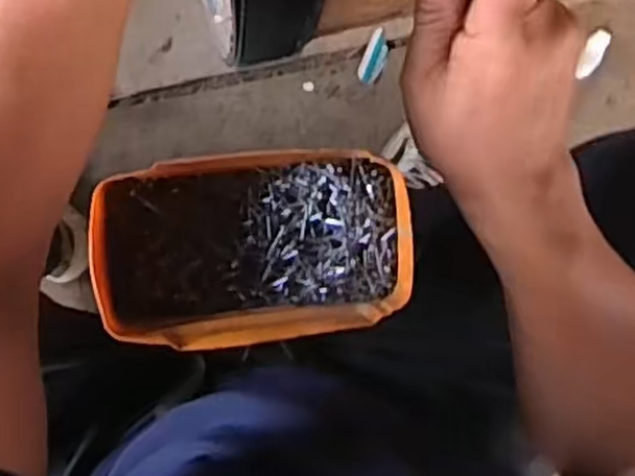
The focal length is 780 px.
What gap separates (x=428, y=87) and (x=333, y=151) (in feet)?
0.617

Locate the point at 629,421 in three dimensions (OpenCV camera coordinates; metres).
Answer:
(0.164, 0.097, 0.426)

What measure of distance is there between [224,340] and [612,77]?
687 mm

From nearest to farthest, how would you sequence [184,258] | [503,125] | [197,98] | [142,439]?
[503,125]
[142,439]
[184,258]
[197,98]

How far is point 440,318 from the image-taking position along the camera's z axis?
57.8cm

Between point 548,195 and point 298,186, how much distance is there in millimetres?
204

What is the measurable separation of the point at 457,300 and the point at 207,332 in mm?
184

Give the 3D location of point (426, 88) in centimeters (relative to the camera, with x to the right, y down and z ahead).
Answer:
(5.0, -6.9, 36.5)

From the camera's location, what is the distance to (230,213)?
0.549 meters

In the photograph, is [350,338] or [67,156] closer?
[67,156]

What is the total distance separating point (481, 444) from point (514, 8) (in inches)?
13.62

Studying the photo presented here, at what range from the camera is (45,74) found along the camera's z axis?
290 mm

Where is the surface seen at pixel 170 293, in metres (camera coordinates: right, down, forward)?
(-0.104, 0.040, 0.544)

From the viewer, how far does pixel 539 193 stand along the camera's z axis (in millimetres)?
390

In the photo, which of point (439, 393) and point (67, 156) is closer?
point (67, 156)

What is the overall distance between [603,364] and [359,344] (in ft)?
0.687

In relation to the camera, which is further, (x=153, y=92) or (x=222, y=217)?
(x=153, y=92)

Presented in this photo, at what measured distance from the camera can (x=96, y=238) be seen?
49.6 cm

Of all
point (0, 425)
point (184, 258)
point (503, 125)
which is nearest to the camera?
point (0, 425)

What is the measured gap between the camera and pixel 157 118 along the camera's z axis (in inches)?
36.23

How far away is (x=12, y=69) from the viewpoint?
11.03 inches

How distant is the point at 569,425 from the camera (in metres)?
0.440

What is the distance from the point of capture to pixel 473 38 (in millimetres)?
349
